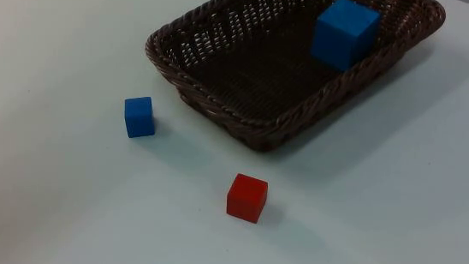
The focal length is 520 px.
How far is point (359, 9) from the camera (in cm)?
57.1
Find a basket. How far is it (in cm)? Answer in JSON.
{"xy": [204, 92], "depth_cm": 49.6}
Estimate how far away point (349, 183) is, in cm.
50.0
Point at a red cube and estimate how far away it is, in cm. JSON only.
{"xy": [247, 197], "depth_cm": 45.5}
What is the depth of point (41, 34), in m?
0.68
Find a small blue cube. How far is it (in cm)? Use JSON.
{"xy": [139, 117], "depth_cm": 52.8}
